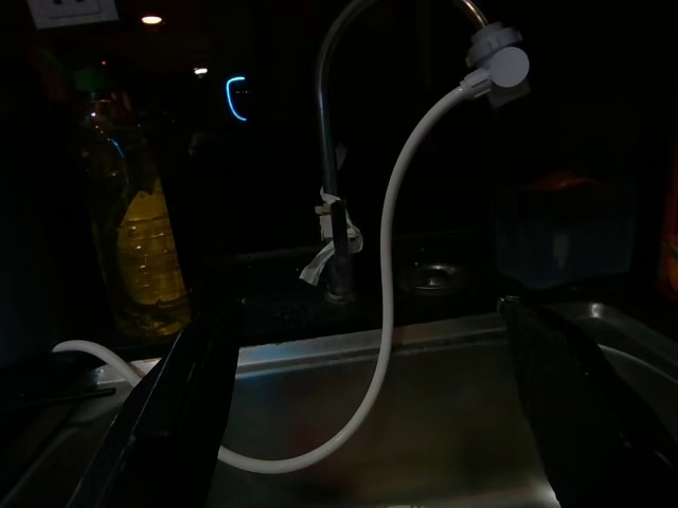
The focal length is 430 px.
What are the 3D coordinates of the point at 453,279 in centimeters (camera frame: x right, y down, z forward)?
(12.3, 3.6, 45.2)

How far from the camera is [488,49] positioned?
0.312 meters

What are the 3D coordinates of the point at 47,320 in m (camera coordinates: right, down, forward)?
(-0.279, 0.072, 0.405)

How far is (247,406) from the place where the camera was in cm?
39.8

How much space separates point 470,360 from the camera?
406mm

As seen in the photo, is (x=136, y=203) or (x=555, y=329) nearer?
(x=555, y=329)

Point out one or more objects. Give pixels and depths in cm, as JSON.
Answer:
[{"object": "tap", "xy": [328, 159], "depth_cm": 41.3}]

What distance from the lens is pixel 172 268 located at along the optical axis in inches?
16.80

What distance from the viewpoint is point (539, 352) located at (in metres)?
0.085

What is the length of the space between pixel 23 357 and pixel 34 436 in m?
0.097

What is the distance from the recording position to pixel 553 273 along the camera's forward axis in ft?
1.444

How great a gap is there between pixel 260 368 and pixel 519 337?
342mm

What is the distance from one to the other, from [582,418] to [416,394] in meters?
0.355

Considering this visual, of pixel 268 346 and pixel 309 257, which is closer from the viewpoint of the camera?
pixel 268 346

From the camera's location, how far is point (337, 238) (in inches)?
15.66

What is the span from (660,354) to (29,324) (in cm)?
55.9

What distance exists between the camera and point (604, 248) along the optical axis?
44.1 cm

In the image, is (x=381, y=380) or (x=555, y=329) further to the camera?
(x=381, y=380)
